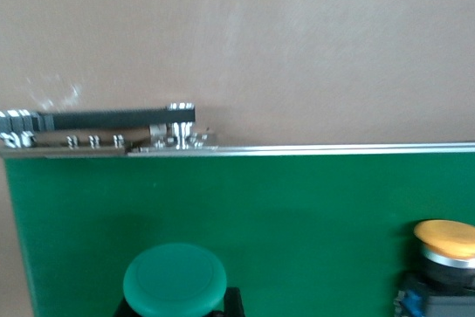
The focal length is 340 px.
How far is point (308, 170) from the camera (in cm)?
20.7
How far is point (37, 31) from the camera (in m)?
0.248
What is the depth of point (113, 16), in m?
0.246
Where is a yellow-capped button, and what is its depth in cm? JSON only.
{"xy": [446, 280], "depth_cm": 20.8}
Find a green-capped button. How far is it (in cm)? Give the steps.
Pixel: (175, 282)
Edges: (122, 283), (226, 283)
Size in the image = 226 - 122 = 104 px
Real size ≈ 4.0 cm
Distance = focal length × real size / size in the image = 340 × 4.0 / 104 = 13.1 cm
